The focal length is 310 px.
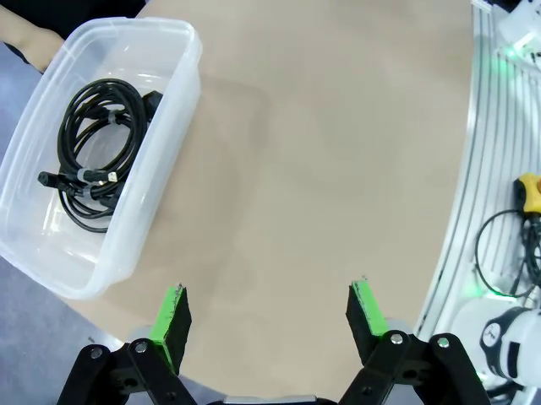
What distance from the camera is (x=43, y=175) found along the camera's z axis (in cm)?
31.9

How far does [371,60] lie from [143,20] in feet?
1.082

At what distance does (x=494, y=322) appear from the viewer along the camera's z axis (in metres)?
0.363

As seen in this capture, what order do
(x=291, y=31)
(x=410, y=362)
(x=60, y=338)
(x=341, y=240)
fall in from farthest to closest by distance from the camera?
(x=60, y=338) > (x=291, y=31) > (x=341, y=240) > (x=410, y=362)

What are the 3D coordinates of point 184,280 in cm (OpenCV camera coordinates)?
(-10.5, 9.0, 36.2)

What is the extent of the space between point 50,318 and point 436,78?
180.7cm

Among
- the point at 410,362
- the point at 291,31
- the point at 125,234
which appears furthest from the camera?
the point at 291,31

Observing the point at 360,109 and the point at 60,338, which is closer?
the point at 360,109

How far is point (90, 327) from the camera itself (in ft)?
3.997

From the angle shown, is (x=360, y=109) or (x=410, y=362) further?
(x=360, y=109)

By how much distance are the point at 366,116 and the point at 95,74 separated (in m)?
0.411

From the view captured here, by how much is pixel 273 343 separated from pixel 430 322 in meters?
0.322

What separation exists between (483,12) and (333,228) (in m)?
0.865

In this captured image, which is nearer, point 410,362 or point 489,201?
point 410,362

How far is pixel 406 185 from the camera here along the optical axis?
37.6 cm

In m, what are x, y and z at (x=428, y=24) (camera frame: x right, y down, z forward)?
(0.286, -0.333, 0.430)

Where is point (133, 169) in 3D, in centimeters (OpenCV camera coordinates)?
(-12.9, -3.7, 26.9)

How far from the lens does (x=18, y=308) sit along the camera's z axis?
48.61 inches

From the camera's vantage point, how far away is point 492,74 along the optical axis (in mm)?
571

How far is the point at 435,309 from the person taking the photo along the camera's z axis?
1.583 feet

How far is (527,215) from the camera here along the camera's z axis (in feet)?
1.594

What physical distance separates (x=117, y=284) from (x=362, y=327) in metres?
0.351

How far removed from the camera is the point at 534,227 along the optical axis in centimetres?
46.2
